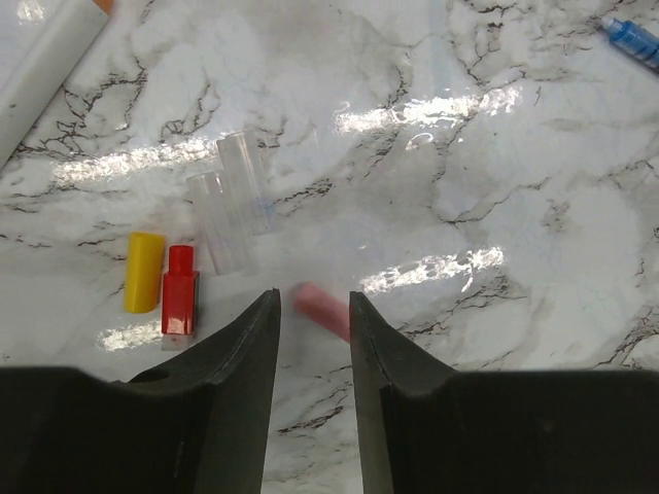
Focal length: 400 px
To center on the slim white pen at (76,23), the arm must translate left.
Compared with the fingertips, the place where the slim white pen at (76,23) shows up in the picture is higher.
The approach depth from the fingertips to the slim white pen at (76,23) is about 0.074 m.
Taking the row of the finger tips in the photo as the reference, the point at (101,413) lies below it.
